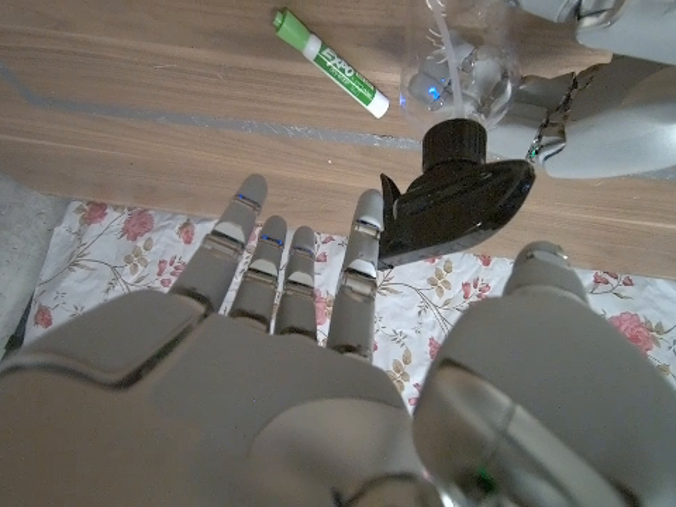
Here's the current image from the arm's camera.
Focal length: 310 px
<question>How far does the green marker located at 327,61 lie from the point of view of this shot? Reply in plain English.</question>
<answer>Its depth is about 26.9cm.</answer>
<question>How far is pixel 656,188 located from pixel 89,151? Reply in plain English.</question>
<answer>74.4cm or so.</answer>
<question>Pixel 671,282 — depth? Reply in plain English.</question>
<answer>Maybe 61.5cm.</answer>
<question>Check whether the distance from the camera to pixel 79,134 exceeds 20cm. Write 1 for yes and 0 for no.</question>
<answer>1</answer>
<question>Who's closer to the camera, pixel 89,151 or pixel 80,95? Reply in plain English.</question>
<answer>It looks like pixel 80,95 is nearer.</answer>
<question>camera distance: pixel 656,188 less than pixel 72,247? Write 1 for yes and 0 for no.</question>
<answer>1</answer>
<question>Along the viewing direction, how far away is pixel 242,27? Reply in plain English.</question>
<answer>Somewhere near 26.7cm.</answer>
